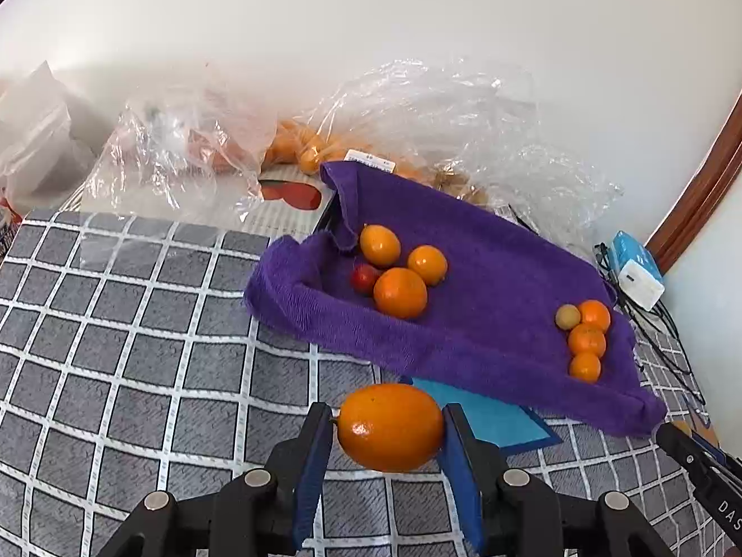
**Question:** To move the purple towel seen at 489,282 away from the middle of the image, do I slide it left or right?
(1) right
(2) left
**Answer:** (1) right

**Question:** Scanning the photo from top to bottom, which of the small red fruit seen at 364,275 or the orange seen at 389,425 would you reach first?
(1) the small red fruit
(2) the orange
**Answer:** (1) the small red fruit

